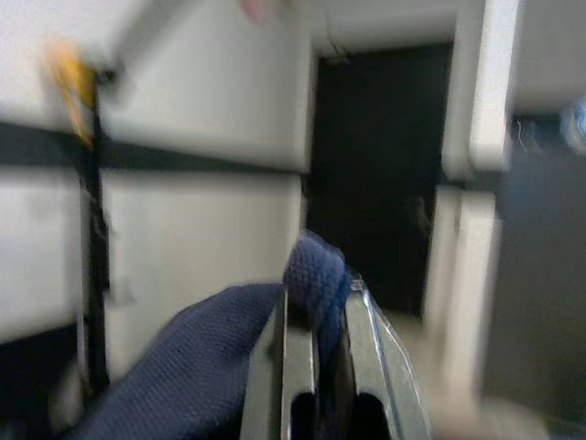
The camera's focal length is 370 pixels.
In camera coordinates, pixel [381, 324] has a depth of 3.1 inches.
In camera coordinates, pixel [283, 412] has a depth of 2.4 inches.
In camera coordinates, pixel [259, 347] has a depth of 2.9 inches.
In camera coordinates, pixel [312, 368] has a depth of 2.7 inches.
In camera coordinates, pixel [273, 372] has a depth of 2.7 inches.
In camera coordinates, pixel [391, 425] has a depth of 2.4 inches.
